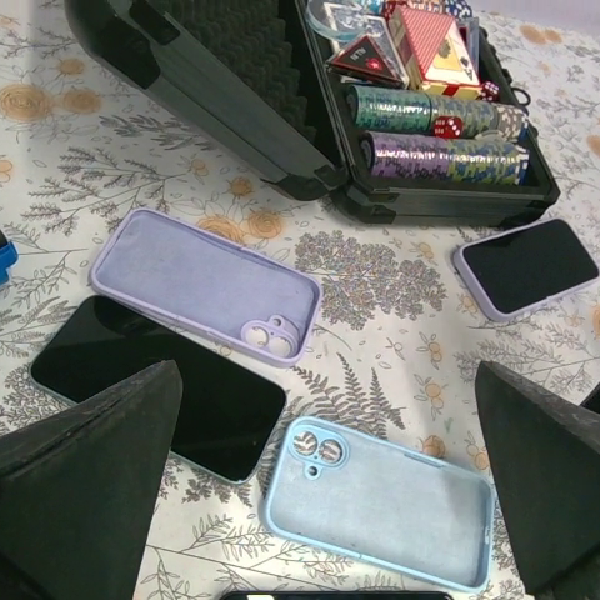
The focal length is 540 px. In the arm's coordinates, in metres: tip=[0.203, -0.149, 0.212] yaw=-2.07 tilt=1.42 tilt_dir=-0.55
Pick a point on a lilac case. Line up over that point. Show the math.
Lilac case: at (205, 286)
Going straight down, the gripper lands at: (215, 505)
Offset right in the picture ≈ -0.024 m
Offset up in the picture ≈ 0.144 m
Picture right, in the arm's axes = (cos(yaw), sin(yaw)) = (cos(-2.07), sin(-2.07)) = (-0.479, -0.878)
Picture up, in the arm's axes = (-sin(yaw), cos(yaw)) = (0.878, -0.479)
Move = offset right * picture right + offset up * picture up = -0.024 * (-0.479, -0.878) + 0.144 * (0.878, -0.479) = (0.138, -0.048) m
Target = tip + move = (0.203, -0.149) + (0.138, -0.048) = (0.341, -0.197) m
Length of the move = sqrt(0.138^2 + (-0.048)^2) = 0.146 m
Lined up before the move (within 0.02 m)? 0.146 >= 0.02, so no
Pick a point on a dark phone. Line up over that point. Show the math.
Dark phone: at (533, 263)
Going straight down, the gripper lands at: (215, 505)
Offset right in the picture ≈ 0.260 m
Offset up in the picture ≈ 0.225 m
Picture right, in the arm's axes = (cos(yaw), sin(yaw)) = (cos(-2.07), sin(-2.07)) = (-0.479, -0.878)
Picture up, in the arm's axes = (-sin(yaw), cos(yaw)) = (0.878, -0.479)
Move = offset right * picture right + offset up * picture up = 0.260 * (-0.479, -0.878) + 0.225 * (0.878, -0.479) = (0.073, -0.336) m
Target = tip + move = (0.203, -0.149) + (0.073, -0.336) = (0.276, -0.485) m
Length of the move = sqrt(0.073^2 + (-0.336)^2) = 0.344 m
Lined up before the move (within 0.02 m)? 0.344 >= 0.02, so no
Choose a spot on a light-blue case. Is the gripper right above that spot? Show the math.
Light-blue case: at (370, 500)
Going straight down, the gripper lands at: (215, 505)
Offset right in the picture ≈ 0.098 m
Offset up in the picture ≈ 0.009 m
Picture right, in the arm's axes = (cos(yaw), sin(yaw)) = (cos(-2.07), sin(-2.07)) = (-0.479, -0.878)
Picture up, in the arm's axes = (-sin(yaw), cos(yaw)) = (0.878, -0.479)
Move = offset right * picture right + offset up * picture up = 0.098 * (-0.479, -0.878) + 0.009 * (0.878, -0.479) = (-0.039, -0.090) m
Target = tip + move = (0.203, -0.149) + (-0.039, -0.090) = (0.164, -0.239) m
Length of the move = sqrt((-0.039)^2 + (-0.090)^2) = 0.098 m
Lined up (within 0.02 m)? 0.098 >= 0.02, so no
